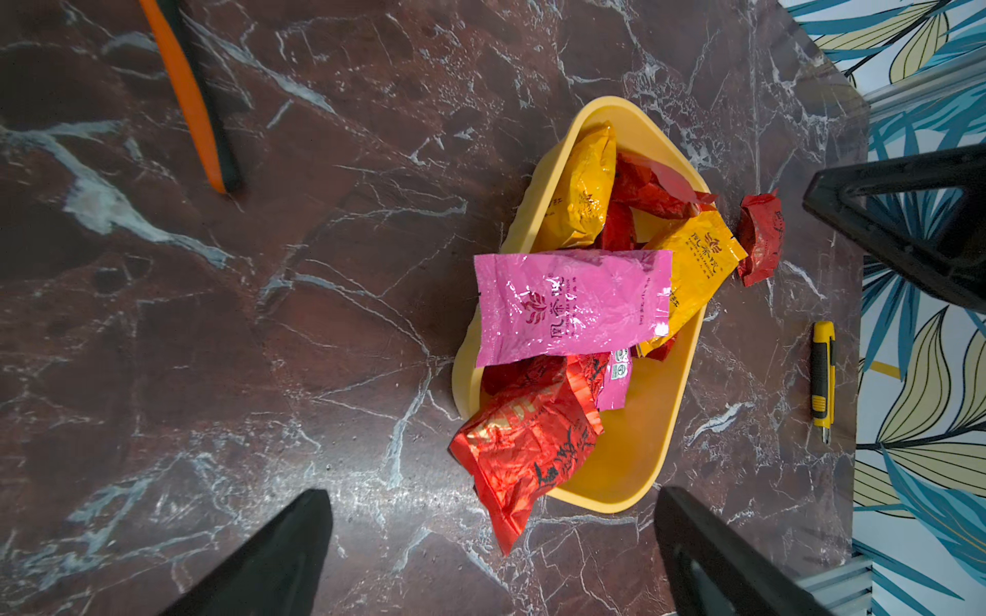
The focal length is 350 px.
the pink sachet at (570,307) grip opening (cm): 5.2
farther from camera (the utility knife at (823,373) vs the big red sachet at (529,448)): utility knife
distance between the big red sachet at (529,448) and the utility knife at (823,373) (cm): 53.1
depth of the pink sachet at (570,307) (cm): 17.8
